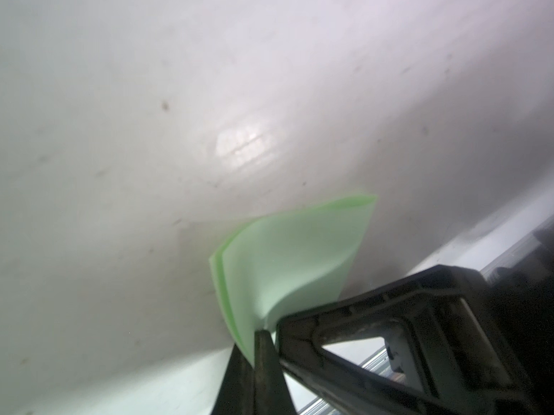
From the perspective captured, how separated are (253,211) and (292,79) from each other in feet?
0.099

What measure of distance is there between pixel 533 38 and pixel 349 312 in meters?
0.110

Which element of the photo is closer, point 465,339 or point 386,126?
point 386,126

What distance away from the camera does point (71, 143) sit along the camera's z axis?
35 millimetres

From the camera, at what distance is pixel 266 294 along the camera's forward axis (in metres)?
0.089

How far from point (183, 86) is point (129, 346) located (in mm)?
71

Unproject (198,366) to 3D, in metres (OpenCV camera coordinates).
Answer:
(-0.032, 0.059, 0.094)

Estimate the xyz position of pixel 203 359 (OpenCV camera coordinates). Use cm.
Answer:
(-2.9, 5.6, 9.3)

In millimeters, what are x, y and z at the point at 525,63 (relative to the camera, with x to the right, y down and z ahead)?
(79, -43, 83)

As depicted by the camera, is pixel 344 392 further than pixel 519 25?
Yes

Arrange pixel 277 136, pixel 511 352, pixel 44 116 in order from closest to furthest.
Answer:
pixel 44 116, pixel 277 136, pixel 511 352

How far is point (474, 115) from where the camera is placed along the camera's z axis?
85 mm

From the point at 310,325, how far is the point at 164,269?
0.076 meters

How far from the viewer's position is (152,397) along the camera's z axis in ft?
0.297

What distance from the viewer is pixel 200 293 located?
71 millimetres

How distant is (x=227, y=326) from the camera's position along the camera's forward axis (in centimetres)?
8.7

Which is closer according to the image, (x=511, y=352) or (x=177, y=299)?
(x=177, y=299)

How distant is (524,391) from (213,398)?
0.123 meters

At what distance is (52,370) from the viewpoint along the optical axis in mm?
59

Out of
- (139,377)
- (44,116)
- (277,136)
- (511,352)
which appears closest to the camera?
(44,116)

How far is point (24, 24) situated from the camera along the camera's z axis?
2.6 cm

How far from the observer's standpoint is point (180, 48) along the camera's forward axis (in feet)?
0.116
